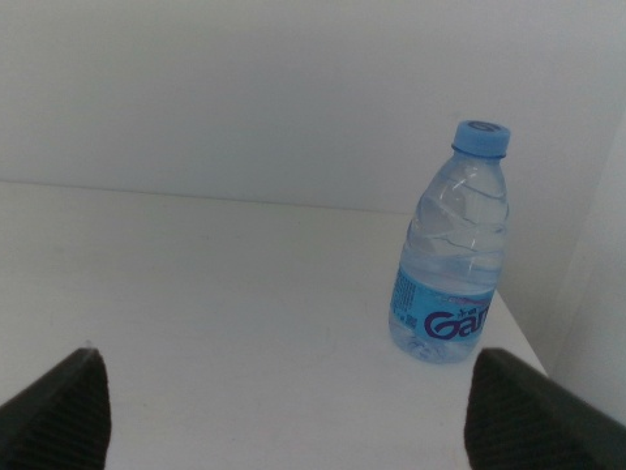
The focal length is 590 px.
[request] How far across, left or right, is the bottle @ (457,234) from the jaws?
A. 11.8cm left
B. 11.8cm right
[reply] B.
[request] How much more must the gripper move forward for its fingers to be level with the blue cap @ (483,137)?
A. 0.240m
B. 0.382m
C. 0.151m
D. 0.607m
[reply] A.
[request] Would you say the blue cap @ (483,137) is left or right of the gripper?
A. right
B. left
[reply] A.
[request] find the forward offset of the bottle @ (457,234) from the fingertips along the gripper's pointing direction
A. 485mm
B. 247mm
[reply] B.
